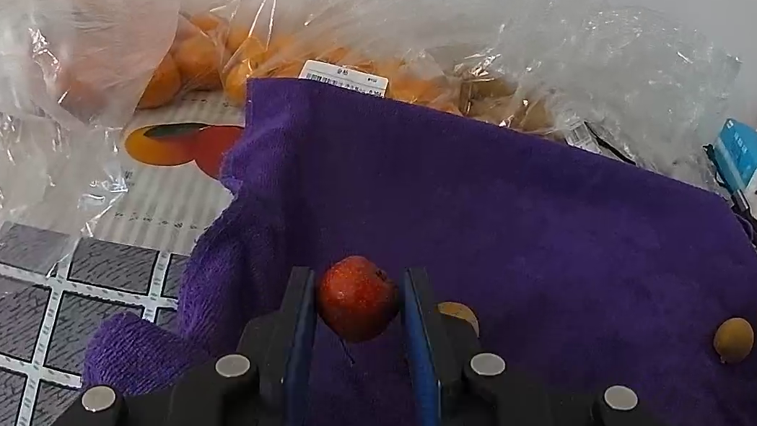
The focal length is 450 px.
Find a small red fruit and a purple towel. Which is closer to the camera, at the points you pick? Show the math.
Small red fruit: at (358, 299), depth ≈ 10.7 cm
Purple towel: at (509, 216), depth ≈ 24.5 cm
Compare the depths: 10.7 < 24.5
Closer: small red fruit
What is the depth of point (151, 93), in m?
0.263
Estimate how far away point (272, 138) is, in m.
0.204
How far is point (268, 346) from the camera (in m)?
0.084
